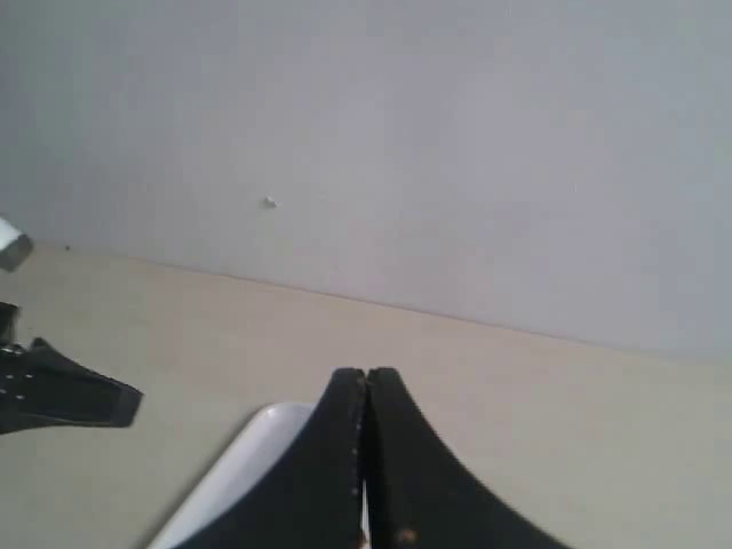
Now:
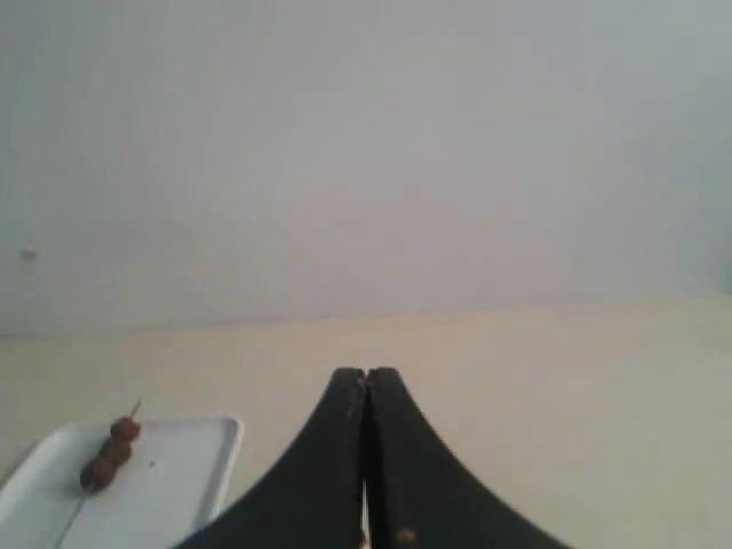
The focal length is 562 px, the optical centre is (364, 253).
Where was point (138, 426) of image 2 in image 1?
hidden
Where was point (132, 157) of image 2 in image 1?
[380, 120]
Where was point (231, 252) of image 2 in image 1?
[464, 238]
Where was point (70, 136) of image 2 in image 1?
[324, 90]
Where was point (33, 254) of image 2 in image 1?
[272, 204]
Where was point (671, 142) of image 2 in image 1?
out of view
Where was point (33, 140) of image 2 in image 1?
[289, 89]
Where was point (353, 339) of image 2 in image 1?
[590, 369]
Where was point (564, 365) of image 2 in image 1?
out of view
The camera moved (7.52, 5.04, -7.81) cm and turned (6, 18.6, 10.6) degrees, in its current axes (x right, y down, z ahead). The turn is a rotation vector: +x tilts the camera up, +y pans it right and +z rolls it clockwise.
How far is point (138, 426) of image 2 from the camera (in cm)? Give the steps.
In image 1: hidden, so can't triangulate
Estimated depth ≈ 54.2 cm
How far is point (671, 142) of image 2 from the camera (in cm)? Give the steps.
In image 1: out of view, so can't triangulate
Estimated depth ≈ 64.8 cm
